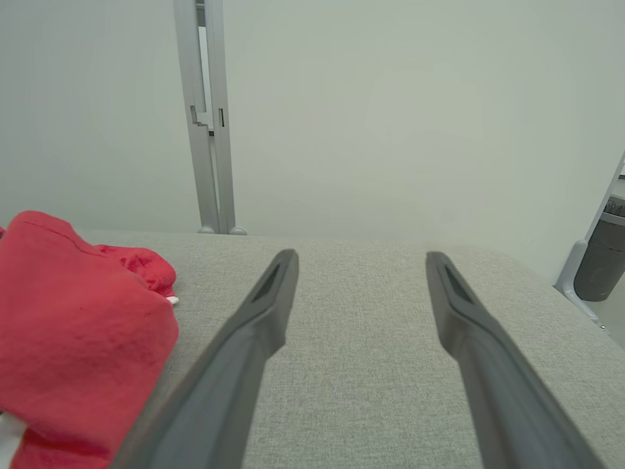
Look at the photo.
Which one is more distant from the lens: the garment at pixel x=64, y=339 or the dark bin at pixel x=615, y=257? Answer: The dark bin.
How far off is the point at x=107, y=295 from whoever took this picture? Answer: 19.6 cm.
Estimate the true distance between the garment at pixel x=64, y=339 and the dark bin at pixel x=615, y=257. Answer: 123.8 cm.
Of the two, the point at x=178, y=268 and the point at x=133, y=186, which is closest to the camera? Answer: The point at x=178, y=268.
Who's closer to the camera, the point at x=177, y=25 or the point at x=400, y=271? Answer: The point at x=400, y=271.
From the camera, how far is the point at x=521, y=86? Answer: 64.4 cm.
Does the point at x=406, y=139 fall at a range of less than 30 cm from the camera? Answer: Nope.
